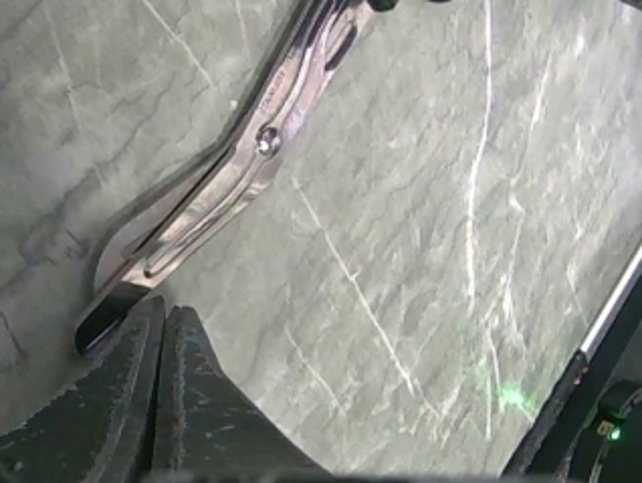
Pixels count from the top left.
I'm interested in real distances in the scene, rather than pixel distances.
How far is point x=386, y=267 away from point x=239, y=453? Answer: 13.3 cm.
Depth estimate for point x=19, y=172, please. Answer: 12.3 cm.
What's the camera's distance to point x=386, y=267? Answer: 21.0 cm.
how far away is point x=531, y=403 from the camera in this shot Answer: 30.2 cm.
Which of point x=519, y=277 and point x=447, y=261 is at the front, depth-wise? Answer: Point x=447, y=261.
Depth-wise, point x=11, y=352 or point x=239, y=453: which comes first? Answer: Point x=239, y=453.
